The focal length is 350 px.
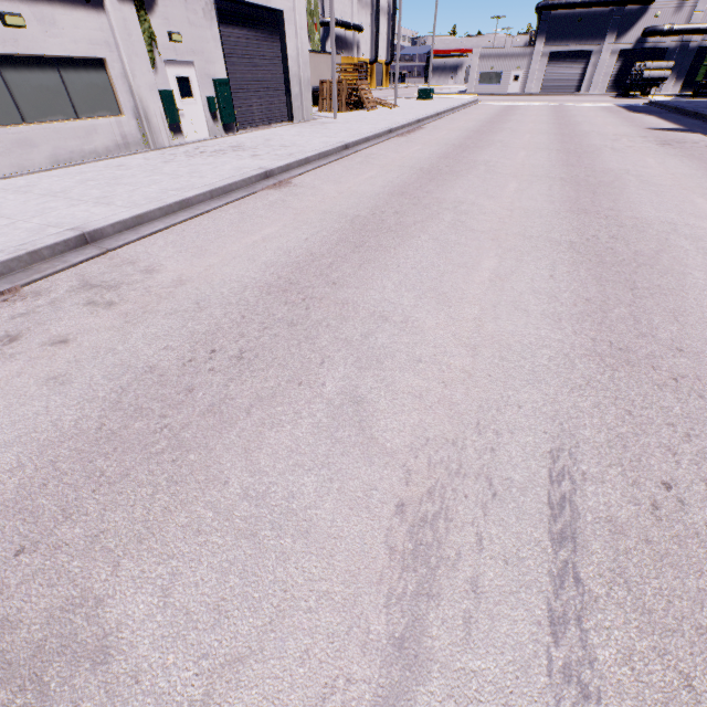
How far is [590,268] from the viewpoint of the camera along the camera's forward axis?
4930mm

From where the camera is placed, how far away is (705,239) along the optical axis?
5.78 metres

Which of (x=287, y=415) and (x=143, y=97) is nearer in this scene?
(x=287, y=415)

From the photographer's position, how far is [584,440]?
2617mm

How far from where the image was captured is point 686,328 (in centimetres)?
375

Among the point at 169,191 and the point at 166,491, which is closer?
the point at 166,491

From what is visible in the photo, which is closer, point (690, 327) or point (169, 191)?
point (690, 327)

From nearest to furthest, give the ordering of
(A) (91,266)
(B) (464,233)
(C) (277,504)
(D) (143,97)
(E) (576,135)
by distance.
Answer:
(C) (277,504), (A) (91,266), (B) (464,233), (D) (143,97), (E) (576,135)

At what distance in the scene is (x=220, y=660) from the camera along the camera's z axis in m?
1.64

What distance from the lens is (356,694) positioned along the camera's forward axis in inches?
61.0

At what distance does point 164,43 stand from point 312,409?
15.9 meters

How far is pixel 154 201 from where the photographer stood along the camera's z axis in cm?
677

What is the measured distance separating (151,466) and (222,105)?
17.3m

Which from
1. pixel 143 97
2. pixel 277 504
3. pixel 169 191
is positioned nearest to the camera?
pixel 277 504

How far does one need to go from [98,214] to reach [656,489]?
825 cm

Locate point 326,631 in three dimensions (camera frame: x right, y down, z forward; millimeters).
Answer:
(-132, 1357, 1727)

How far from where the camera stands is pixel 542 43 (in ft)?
152

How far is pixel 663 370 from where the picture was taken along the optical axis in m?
3.22

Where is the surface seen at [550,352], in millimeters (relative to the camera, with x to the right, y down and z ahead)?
(1921, -5, 3443)

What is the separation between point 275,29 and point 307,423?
22277 mm

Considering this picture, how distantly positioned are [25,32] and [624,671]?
15.5m

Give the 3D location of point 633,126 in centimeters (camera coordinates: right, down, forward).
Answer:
(1463, -1186, 1847)

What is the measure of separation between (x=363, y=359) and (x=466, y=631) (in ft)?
7.08
